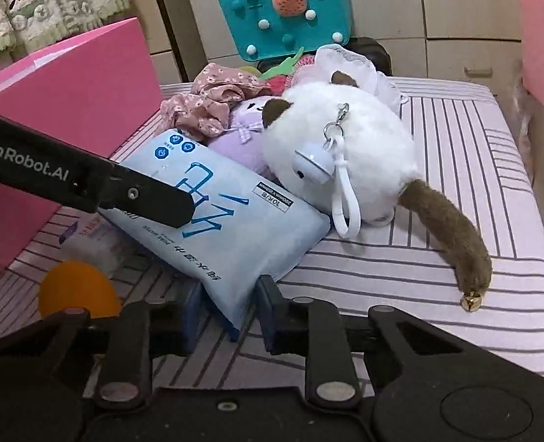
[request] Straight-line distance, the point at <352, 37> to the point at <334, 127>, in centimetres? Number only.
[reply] 92.2
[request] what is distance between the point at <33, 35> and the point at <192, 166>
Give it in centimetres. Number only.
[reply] 96.9
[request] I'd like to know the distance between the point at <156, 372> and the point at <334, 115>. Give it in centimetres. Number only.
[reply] 13.7
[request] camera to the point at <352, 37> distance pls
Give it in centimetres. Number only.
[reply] 92.3
